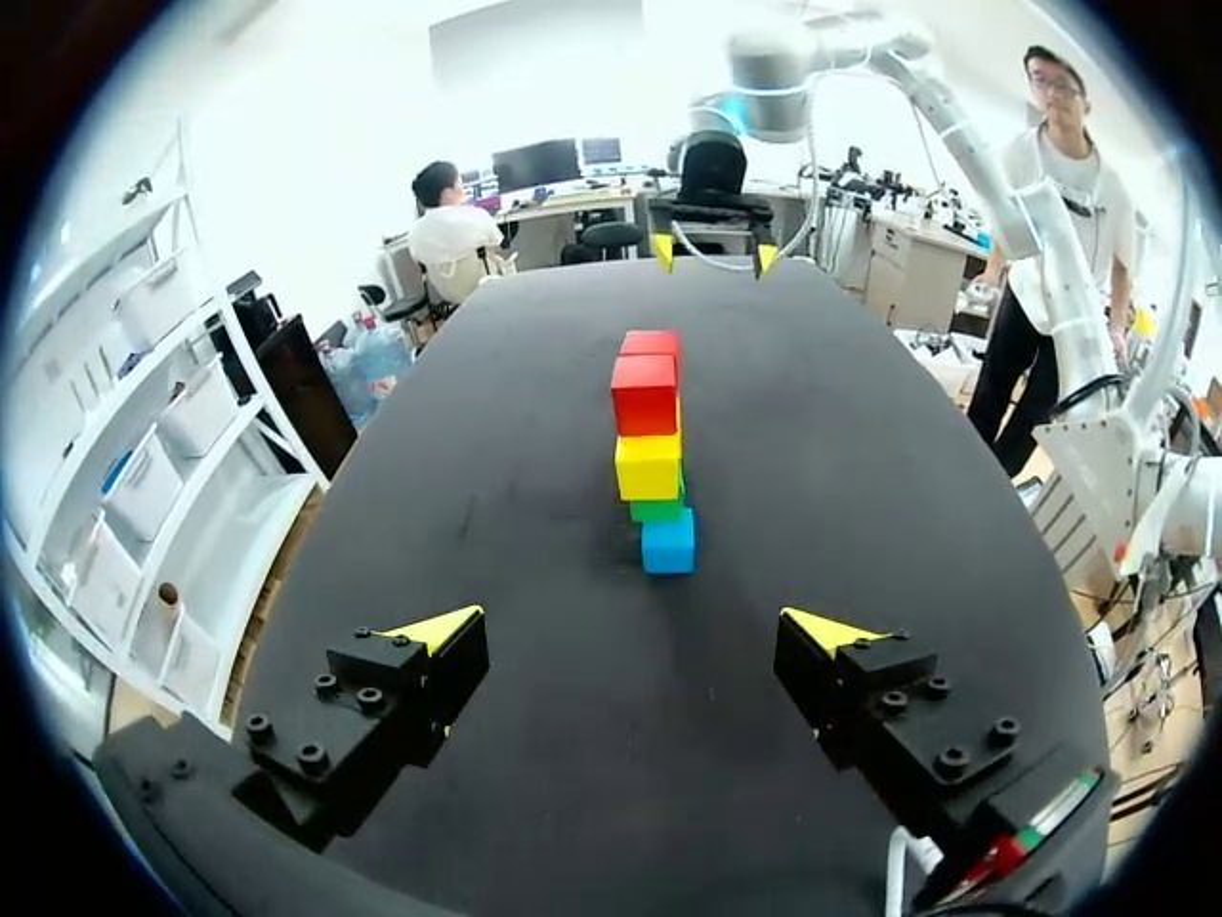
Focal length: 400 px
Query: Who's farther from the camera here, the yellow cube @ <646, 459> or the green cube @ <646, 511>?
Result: Probably the green cube.
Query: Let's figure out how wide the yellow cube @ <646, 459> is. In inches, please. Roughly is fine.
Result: The yellow cube @ <646, 459>: about 1 inch.
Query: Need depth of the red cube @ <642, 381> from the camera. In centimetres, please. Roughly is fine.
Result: Around 19 centimetres.
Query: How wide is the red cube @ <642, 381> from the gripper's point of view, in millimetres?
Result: I'd say 31 millimetres.
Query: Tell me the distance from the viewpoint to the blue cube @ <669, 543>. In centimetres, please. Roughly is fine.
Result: Depth: 23 centimetres.
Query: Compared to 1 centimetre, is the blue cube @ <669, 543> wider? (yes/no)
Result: yes
